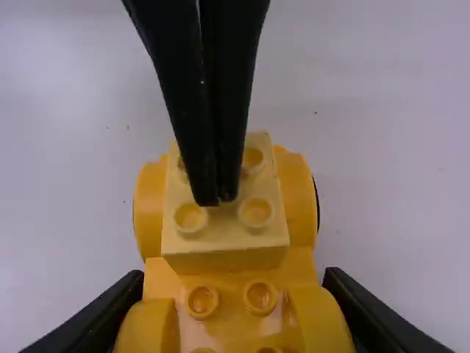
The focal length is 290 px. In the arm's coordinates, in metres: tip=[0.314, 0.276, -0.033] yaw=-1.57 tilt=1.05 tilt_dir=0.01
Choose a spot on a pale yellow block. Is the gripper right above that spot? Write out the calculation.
Pale yellow block: pixel (221, 241)
Going straight down, the gripper lands at: (238, 285)
Error right in the image ≈ -0.004 m
Error up in the image ≈ 0.004 m
Image right, in the arm's axes = (cos(yaw), sin(yaw)) = (cos(-1.57), sin(-1.57)) = (0.001, -1.000)
Image up, in the arm's axes = (-sin(yaw), cos(yaw)) = (1.000, 0.001)
Move = error right * image right + error up * image up = -0.004 * (0.001, -1.000) + 0.004 * (1.000, 0.001) = (0.004, 0.004) m
New position = tip + move = (0.314, 0.276) + (0.004, 0.004) = (0.318, 0.280) m
Length of the move = sqrt(0.004^2 + 0.004^2) = 0.006 m
Lined up (within 0.02 m)? 0.006 < 0.02, so yes
